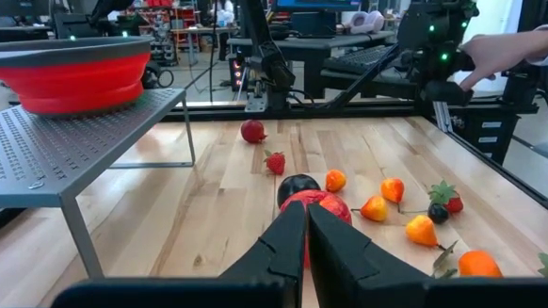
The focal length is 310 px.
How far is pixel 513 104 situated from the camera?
0.90 m

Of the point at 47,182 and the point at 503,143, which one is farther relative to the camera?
the point at 503,143

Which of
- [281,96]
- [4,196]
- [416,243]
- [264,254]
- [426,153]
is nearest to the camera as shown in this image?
[264,254]

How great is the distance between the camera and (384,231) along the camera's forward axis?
1.333ft

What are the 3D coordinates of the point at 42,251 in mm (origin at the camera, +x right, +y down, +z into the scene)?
(-292, 124, 380)

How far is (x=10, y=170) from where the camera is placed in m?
0.26

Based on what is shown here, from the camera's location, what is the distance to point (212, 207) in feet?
1.51

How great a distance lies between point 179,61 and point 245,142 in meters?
3.73

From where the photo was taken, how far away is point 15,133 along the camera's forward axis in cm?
35.6

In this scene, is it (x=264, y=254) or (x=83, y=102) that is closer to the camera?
(x=264, y=254)

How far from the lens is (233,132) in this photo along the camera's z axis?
28.04 inches

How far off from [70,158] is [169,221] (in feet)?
0.60

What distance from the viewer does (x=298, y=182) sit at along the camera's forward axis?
0.40 m

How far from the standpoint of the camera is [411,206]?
450 mm

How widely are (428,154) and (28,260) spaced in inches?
26.05

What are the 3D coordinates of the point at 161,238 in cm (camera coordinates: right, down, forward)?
(-15.0, 11.3, 40.3)

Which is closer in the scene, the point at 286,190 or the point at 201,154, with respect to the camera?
the point at 286,190

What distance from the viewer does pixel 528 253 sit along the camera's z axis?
1.161ft

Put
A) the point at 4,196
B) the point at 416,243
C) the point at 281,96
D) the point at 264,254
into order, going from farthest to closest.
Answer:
the point at 281,96, the point at 416,243, the point at 4,196, the point at 264,254

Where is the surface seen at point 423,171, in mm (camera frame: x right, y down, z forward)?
(266, 32, 538)

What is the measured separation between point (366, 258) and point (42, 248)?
460 mm

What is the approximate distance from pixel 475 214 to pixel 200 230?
1.280 ft

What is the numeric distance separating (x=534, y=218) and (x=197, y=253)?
462mm
